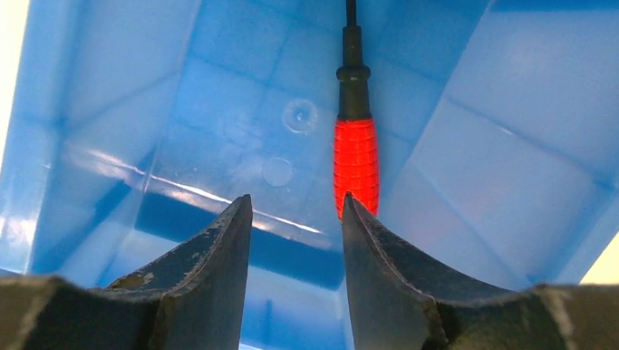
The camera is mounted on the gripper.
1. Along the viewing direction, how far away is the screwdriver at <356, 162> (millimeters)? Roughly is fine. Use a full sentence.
The screwdriver at <356, 162> has a depth from the camera of 200 mm.
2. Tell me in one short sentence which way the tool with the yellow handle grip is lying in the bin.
The tool's grip is red, not yellow, and it lies with its shaft pointing toward the top of the photo.
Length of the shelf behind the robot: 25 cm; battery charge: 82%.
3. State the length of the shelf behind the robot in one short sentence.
The shelf behind the robot is 25 cm long.
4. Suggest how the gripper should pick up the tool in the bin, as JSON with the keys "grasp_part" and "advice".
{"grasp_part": "handle", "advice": "Close the fingers across the handle, then lift it straight up clear of the bin walls."}
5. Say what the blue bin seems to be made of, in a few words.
Translucent plastic
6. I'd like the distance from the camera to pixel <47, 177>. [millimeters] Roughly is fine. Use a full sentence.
In this image, the depth of pixel <47, 177> is roughly 90 mm.
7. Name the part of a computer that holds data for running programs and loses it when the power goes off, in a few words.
RAM (random-access memory)
